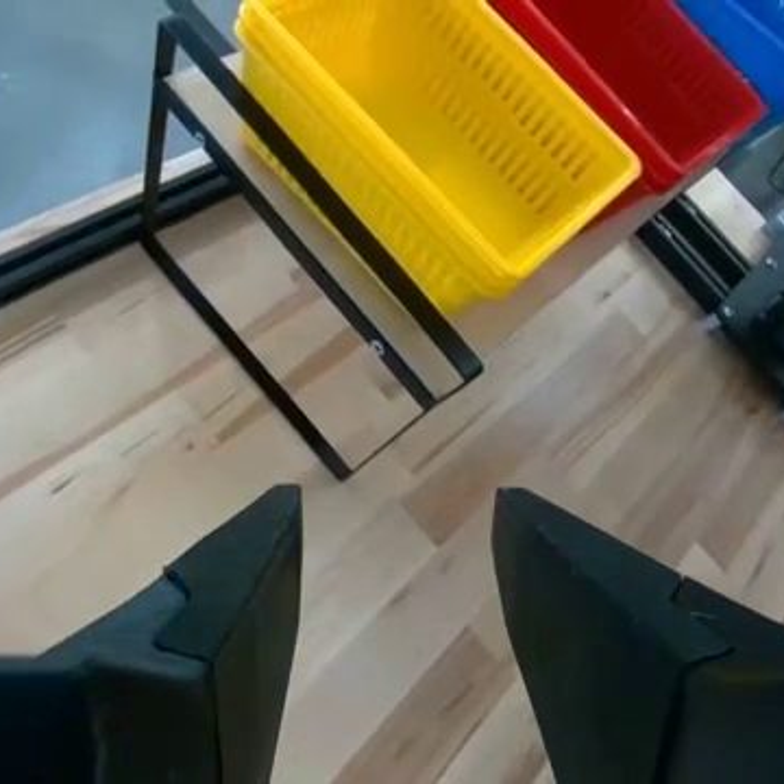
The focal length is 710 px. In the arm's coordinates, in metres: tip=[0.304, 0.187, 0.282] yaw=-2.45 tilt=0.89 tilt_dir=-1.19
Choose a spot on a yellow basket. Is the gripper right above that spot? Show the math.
Yellow basket: pixel (475, 162)
Where the gripper would land: (162, 689)
Offset right in the picture ≈ 0.108 m
Offset up in the picture ≈ 0.242 m
Picture right, in the arm's axes = (cos(yaw), sin(yaw)) = (cos(-2.45), sin(-2.45)) = (-0.770, -0.638)
Picture up, in the arm's axes = (-sin(yaw), cos(yaw)) = (0.638, -0.770)
Move = offset right · picture right + offset up · picture up = 0.108 · (-0.770, -0.638) + 0.242 · (0.638, -0.770) = (0.071, -0.255) m
Goal = tip + move = (0.304, 0.187) + (0.071, -0.255) = (0.375, -0.068) m
Distance to move = √(0.071² + (-0.255)²) = 0.265 m
Lined up (within 0.02 m)? 0.265 ≥ 0.02, so no
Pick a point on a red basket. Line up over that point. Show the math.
Red basket: pixel (630, 53)
Where the gripper would land: (162, 689)
Offset right in the picture ≈ 0.222 m
Offset up in the picture ≈ 0.362 m
Picture right, in the arm's axes = (cos(yaw), sin(yaw)) = (cos(-2.45), sin(-2.45)) = (-0.770, -0.638)
Picture up, in the arm's axes = (-sin(yaw), cos(yaw)) = (0.638, -0.770)
Move = offset right · picture right + offset up · picture up = 0.222 · (-0.770, -0.638) + 0.362 · (0.638, -0.770) = (0.060, -0.420) m
Goal = tip + move = (0.304, 0.187) + (0.060, -0.420) = (0.364, -0.233) m
Distance to move = √(0.060² + (-0.420)²) = 0.424 m
Lined up to begin with (within 0.02 m)? 0.424 ≥ 0.02, so no
